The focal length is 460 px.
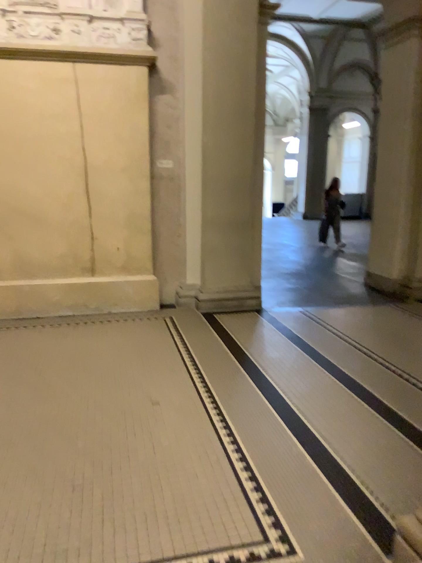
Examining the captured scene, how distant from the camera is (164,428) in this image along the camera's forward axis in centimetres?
266

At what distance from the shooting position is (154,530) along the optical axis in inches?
74.4

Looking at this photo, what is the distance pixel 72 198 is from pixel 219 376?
8.38 feet

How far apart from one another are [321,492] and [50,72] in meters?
4.32

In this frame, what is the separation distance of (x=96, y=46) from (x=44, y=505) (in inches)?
161

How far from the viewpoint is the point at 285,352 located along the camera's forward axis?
154 inches

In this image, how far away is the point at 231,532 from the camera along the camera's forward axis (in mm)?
1879

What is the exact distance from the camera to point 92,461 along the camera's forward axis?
7.72ft

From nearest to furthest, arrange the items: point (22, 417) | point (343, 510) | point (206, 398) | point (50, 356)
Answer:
point (343, 510) < point (22, 417) < point (206, 398) < point (50, 356)

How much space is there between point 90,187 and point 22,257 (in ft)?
3.31

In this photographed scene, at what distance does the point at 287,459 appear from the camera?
7.82ft

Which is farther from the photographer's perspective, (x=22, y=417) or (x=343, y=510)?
(x=22, y=417)

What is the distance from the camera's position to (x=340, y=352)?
3918mm

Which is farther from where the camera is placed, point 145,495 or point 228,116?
point 228,116

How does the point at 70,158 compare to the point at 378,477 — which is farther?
the point at 70,158

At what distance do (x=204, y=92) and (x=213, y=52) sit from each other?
0.39 m

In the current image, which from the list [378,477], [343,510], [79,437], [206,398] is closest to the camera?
[343,510]

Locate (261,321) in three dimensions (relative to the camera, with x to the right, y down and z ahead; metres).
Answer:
(0.51, 0.42, 4.75)

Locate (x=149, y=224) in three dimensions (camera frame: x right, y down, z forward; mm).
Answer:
(-673, -598, 4996)

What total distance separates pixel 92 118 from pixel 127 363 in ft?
8.38

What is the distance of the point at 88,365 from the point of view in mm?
3600

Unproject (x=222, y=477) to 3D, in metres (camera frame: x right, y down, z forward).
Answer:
(0.05, 0.95, 2.23)

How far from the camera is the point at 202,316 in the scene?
16.0 feet
